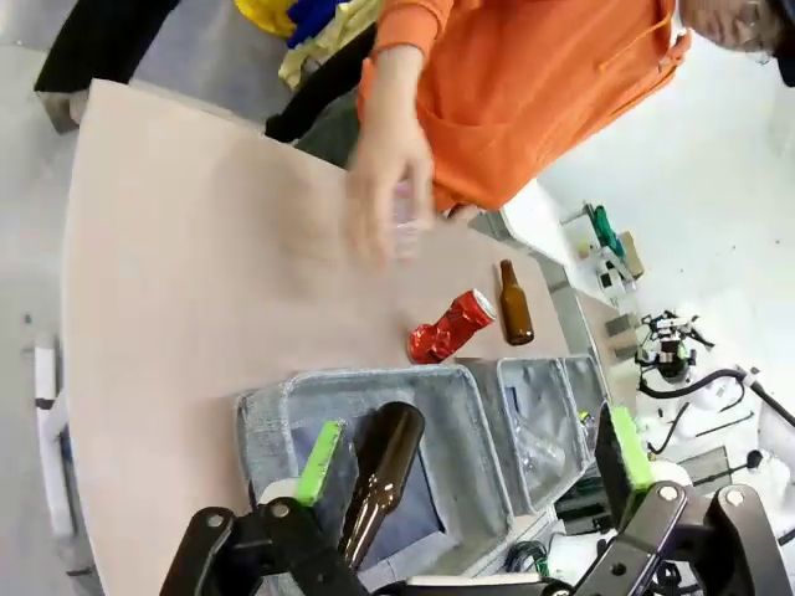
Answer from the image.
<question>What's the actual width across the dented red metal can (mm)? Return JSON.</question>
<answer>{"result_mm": 47}</answer>
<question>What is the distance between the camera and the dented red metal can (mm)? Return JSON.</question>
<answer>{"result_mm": 572}</answer>
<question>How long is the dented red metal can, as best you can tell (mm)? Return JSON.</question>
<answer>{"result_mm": 128}</answer>
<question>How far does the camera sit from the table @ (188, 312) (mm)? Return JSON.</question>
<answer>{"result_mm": 369}</answer>
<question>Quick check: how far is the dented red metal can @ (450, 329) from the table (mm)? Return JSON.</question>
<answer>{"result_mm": 325}</answer>
